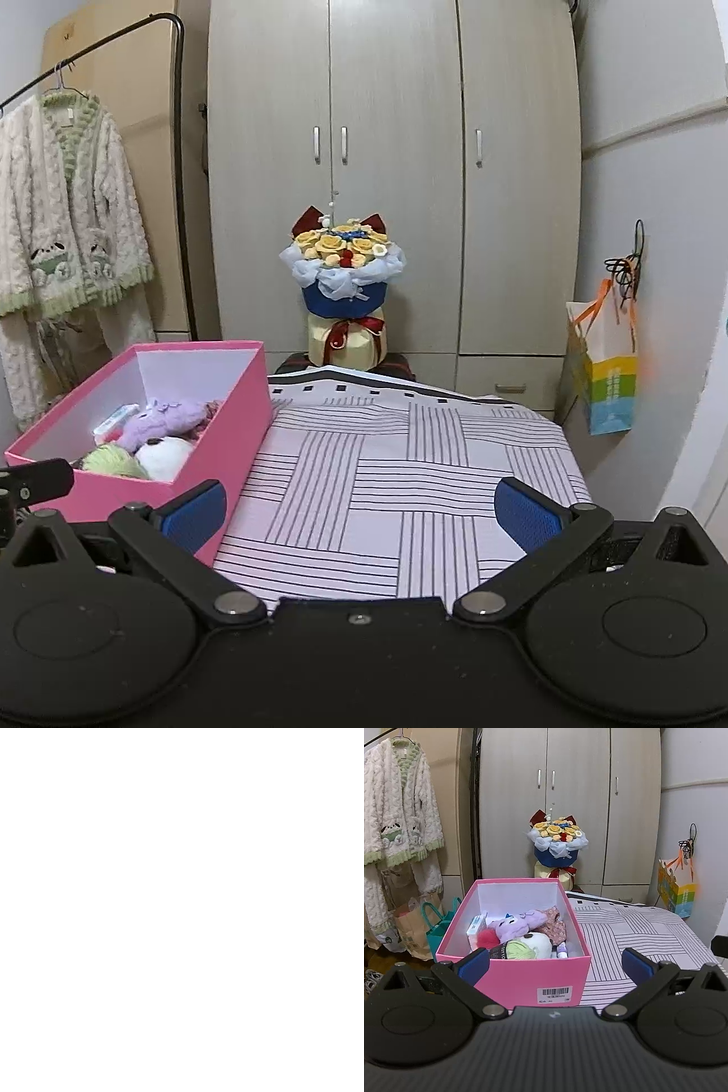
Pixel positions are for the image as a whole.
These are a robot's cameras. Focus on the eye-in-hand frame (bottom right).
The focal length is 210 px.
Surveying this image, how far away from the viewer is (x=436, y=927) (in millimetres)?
1050

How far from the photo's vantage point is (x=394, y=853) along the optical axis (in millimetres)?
741

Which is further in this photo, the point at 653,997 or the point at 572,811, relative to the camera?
the point at 572,811

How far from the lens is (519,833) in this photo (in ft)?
3.444

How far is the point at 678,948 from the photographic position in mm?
438

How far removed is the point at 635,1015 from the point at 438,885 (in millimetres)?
1354

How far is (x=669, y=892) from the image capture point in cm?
87.4

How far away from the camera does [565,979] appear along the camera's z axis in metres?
0.269

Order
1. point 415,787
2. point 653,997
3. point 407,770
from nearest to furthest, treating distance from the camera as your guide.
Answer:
point 653,997 → point 407,770 → point 415,787

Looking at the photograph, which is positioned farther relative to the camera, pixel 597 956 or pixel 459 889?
pixel 459 889

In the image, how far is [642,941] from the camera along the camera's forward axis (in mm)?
458

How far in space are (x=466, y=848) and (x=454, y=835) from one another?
13.2cm

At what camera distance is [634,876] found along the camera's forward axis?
1.219 metres

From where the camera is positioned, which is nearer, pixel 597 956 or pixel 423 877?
pixel 597 956

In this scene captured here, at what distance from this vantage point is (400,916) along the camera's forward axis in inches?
36.35

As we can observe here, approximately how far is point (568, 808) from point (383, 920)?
1106mm

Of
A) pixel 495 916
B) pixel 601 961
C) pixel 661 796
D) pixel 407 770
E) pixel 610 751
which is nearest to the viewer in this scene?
pixel 601 961

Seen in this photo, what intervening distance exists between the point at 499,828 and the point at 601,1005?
3.233 feet

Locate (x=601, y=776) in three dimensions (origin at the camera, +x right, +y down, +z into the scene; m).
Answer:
(0.298, -0.720, 0.931)

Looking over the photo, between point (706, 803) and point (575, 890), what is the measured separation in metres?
0.812

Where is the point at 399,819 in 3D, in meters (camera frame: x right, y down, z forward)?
(-0.682, -0.409, 0.723)

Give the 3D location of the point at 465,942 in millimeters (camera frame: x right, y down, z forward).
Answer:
(-155, 64, 380)

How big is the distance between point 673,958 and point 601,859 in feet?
2.785
